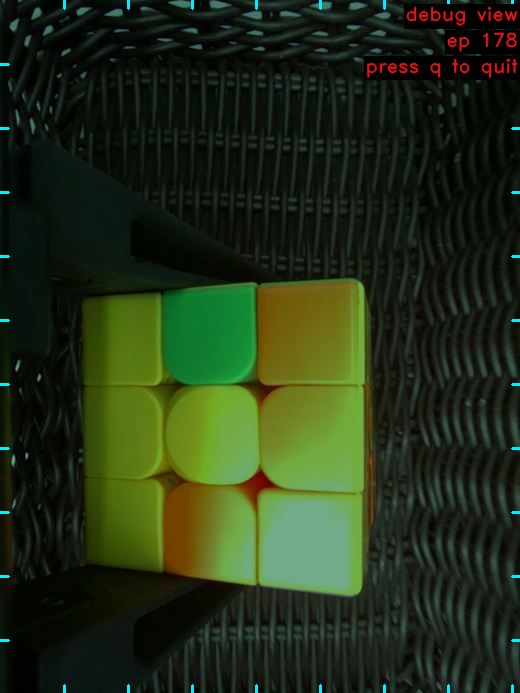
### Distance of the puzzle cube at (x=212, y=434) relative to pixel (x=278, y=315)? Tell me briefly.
Just about 2.7 cm.

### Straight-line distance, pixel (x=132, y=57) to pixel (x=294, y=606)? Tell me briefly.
Just about 19.7 cm.

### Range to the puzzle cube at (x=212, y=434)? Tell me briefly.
The depth is 9.3 cm.

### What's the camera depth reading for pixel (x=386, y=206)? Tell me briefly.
That's 16.4 cm.

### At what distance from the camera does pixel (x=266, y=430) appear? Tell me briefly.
Maybe 9.1 cm.

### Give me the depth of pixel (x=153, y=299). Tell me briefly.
Estimated at 9.8 cm.

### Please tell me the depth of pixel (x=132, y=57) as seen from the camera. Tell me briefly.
16.2 cm or so.

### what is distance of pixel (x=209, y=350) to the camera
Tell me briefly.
Looks like 9.4 cm.

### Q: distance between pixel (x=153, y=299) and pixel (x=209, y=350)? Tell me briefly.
Around 1.7 cm, point to point.

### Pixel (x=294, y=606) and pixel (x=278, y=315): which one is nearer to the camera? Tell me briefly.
Pixel (x=278, y=315) sits closer.

